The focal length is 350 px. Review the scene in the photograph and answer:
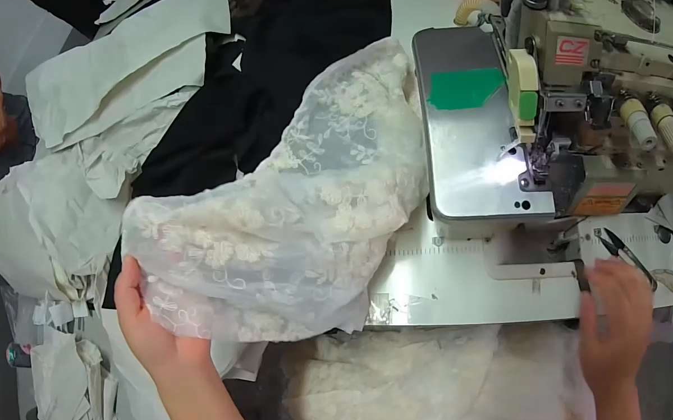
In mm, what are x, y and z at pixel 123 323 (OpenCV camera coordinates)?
(-163, 84, 216)

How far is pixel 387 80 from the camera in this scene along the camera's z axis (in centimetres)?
37.9

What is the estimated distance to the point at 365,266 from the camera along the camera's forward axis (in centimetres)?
31.9

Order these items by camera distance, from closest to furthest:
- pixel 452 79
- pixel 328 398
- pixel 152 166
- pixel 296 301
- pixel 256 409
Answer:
pixel 296 301 < pixel 452 79 < pixel 328 398 < pixel 152 166 < pixel 256 409

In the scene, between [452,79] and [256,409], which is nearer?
[452,79]

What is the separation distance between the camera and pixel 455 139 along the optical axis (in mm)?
294

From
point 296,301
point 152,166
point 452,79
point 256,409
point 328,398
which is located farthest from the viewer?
point 256,409

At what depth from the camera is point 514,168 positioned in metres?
0.272

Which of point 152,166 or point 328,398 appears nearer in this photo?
point 328,398

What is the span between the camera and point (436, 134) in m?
0.300

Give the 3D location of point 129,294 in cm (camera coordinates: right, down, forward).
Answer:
(-16.2, 6.4, 22.9)

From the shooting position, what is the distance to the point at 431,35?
0.332 m

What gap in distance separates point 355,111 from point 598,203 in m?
0.281

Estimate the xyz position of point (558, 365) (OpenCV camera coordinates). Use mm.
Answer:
(304, 197, 356)

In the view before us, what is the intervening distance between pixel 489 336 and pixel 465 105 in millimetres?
287

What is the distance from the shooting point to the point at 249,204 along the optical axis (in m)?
0.264

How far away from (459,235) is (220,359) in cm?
32.6

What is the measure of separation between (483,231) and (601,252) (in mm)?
152

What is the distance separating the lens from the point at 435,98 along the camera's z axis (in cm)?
30.8

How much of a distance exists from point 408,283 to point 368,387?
152 mm

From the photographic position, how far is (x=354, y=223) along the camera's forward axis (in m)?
0.303

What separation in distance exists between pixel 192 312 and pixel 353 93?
0.936ft
